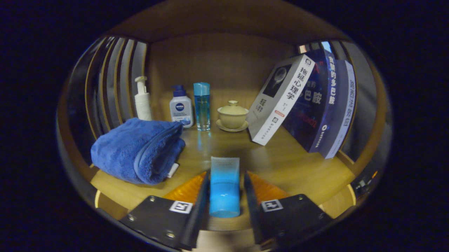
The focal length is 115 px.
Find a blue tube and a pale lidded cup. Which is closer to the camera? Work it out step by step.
Blue tube: pixel (224, 187), depth ≈ 10.5 cm
Pale lidded cup: pixel (232, 115), depth ≈ 26.8 cm
Compare the depths: 10.5 < 26.8
Answer: blue tube
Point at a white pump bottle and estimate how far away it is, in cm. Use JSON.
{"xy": [143, 100], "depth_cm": 23.1}
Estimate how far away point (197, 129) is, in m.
0.305
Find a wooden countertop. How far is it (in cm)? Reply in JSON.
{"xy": [280, 164], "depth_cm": 17.8}
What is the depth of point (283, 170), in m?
0.163
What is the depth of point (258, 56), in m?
0.290
